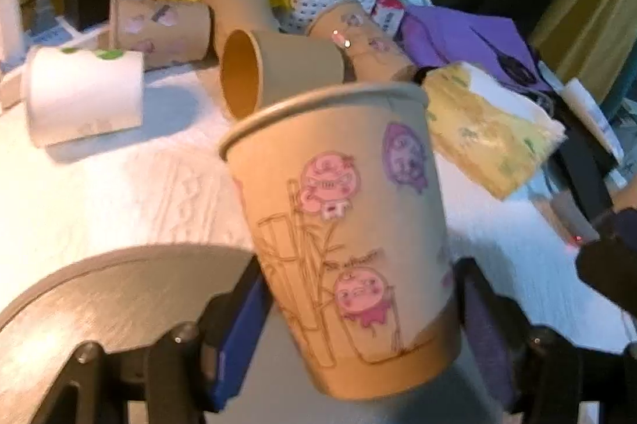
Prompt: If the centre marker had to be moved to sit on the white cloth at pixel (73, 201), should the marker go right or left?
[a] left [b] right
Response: a

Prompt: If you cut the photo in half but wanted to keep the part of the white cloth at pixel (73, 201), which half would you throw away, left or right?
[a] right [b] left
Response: a

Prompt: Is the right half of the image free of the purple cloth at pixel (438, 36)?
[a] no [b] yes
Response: a

